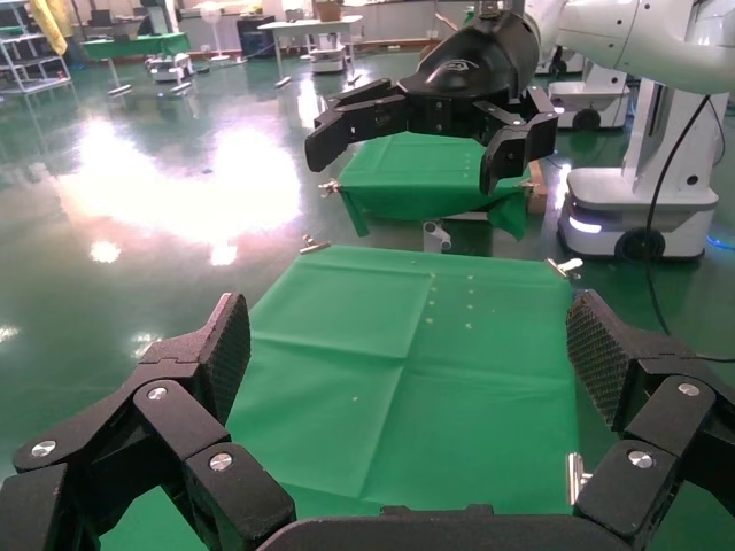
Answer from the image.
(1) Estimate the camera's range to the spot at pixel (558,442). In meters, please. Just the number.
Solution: 0.686
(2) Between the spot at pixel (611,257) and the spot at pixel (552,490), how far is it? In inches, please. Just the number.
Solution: 48.5
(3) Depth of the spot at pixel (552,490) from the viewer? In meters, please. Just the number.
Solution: 0.626
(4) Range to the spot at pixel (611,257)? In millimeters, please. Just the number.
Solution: 1658
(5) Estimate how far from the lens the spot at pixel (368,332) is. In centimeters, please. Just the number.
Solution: 88.8
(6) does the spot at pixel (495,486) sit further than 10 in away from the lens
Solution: yes
